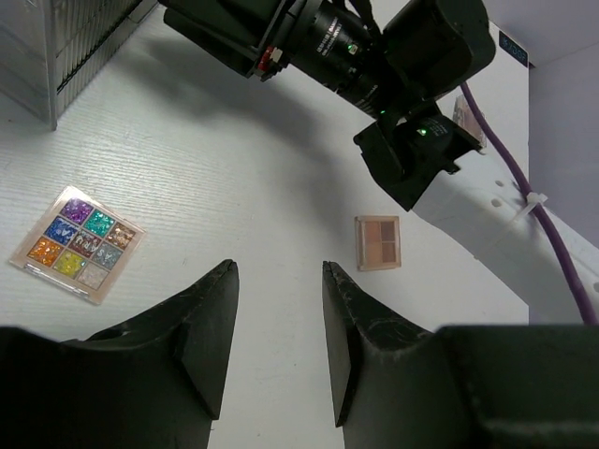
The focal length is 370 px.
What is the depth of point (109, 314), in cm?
30.4
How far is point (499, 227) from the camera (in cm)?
27.3
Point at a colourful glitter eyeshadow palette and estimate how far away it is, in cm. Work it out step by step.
Location: (80, 247)
Edge pixels: (54, 283), (102, 206)
Size in pixels = √((102 - 54)² + (283 - 206)²) = 91 px
True size ≈ 7.0 cm
Distance from the camera = focal length × true size / size in pixels = 370 × 7.0 / 91 = 28.5 cm
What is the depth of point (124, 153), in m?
0.318
